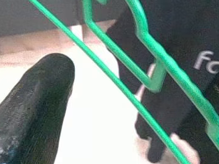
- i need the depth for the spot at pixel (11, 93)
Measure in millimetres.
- ~73 mm
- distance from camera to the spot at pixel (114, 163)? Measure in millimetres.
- ~789 mm
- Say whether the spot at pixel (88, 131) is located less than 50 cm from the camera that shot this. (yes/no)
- no
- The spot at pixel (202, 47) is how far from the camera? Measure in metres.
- ~0.290 m
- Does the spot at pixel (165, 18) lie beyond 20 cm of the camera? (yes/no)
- yes
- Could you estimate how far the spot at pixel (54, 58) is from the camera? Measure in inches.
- ~3.5 in
